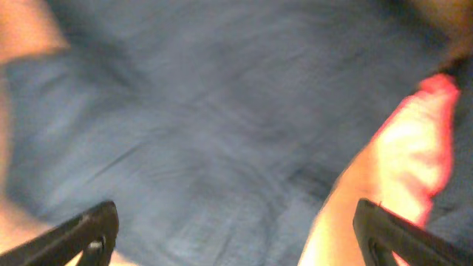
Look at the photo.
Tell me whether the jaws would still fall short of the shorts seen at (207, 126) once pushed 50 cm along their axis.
no
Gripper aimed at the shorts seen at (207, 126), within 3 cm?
no
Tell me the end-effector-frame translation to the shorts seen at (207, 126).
left by 3.6 cm; down by 5.0 cm; forward by 20.9 cm
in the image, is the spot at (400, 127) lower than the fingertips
no
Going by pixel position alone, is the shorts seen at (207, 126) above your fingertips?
yes
